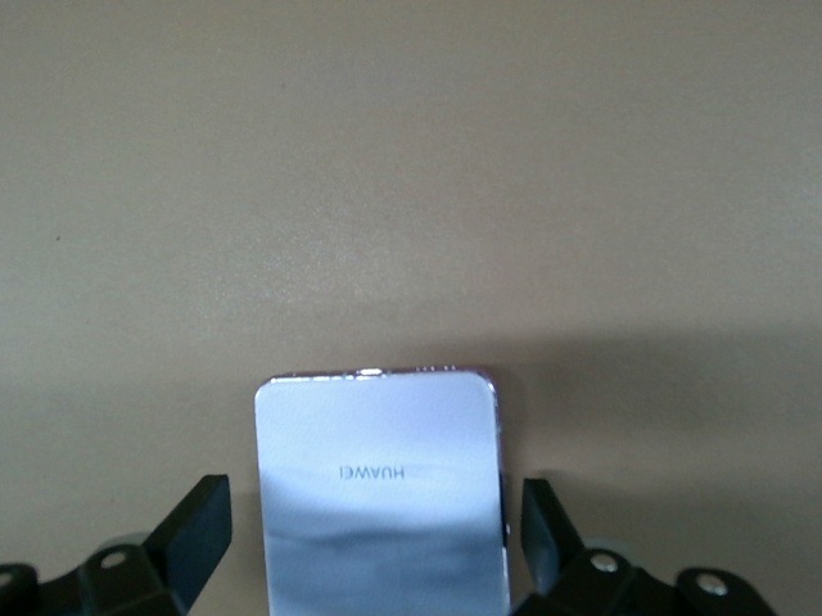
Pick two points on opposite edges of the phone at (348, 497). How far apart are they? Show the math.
Physical span ~ 7.1 cm
Edge pixels: (262, 503), (499, 488)
Apparent span = sqrt((499 - 262)**2 + (503 - 488)**2) = 237 px
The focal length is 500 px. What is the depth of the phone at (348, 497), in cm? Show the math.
Depth = focal length * physical span / apparent span = 500 * 7.1 / 237 = 15.0 cm
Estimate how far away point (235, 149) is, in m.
0.17
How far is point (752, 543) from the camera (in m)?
0.15
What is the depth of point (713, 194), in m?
0.15
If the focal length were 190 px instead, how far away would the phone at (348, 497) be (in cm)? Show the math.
Depth = focal length * physical span / apparent span = 190 * 7.1 / 237 = 5.7 cm
